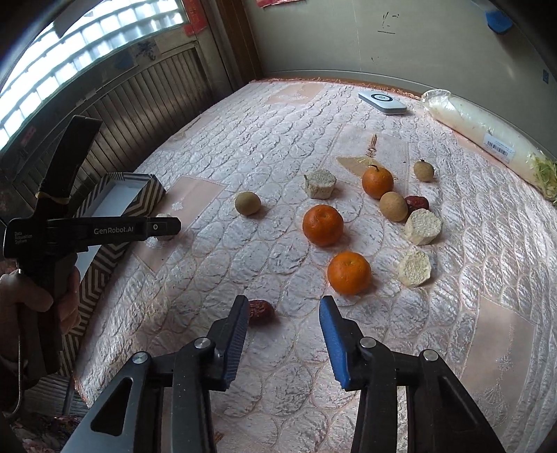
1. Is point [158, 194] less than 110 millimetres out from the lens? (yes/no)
No.
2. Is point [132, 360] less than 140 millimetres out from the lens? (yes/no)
Yes.
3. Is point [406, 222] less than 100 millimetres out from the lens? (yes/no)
No.
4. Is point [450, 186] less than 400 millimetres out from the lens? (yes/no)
Yes.
